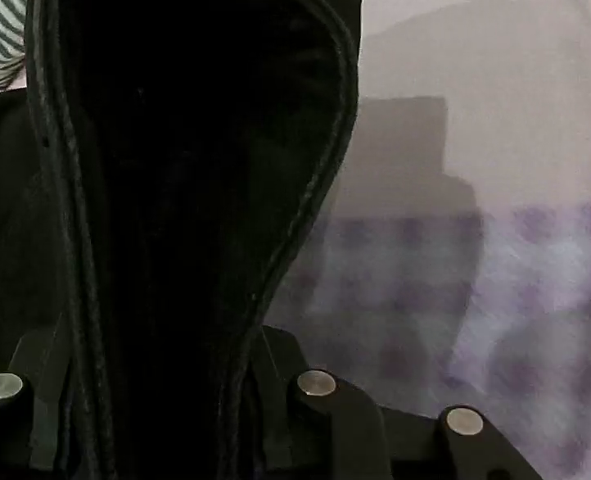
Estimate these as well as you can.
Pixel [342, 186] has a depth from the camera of 0.22 m.
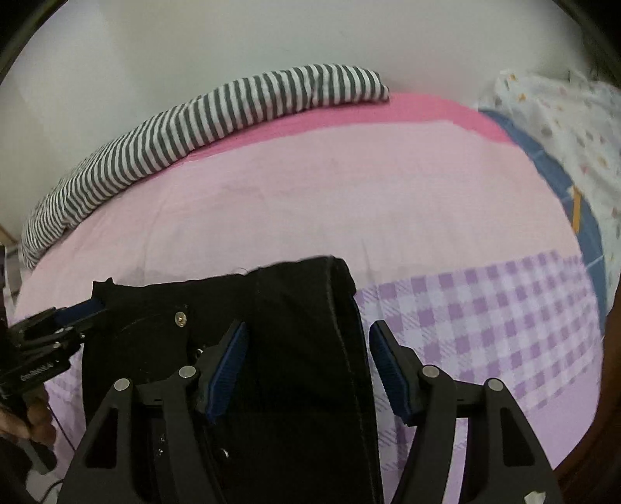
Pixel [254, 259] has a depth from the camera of 0.20 m.
